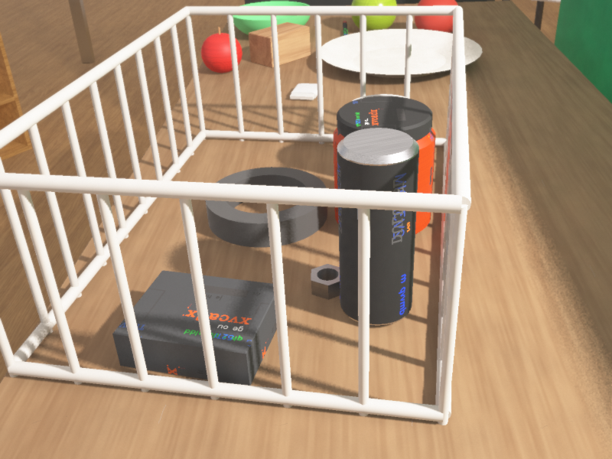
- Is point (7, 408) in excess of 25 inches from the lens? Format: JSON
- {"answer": false}
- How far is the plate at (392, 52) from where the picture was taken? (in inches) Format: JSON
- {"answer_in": 41.4}
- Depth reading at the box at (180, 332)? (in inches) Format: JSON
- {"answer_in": 17.2}
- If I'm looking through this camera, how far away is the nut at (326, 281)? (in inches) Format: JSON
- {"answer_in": 19.9}
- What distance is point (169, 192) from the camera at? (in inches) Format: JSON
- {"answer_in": 13.7}
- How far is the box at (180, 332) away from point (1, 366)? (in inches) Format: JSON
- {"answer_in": 45.4}
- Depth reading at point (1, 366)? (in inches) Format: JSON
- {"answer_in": 55.7}
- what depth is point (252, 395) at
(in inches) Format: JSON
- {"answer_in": 16.3}
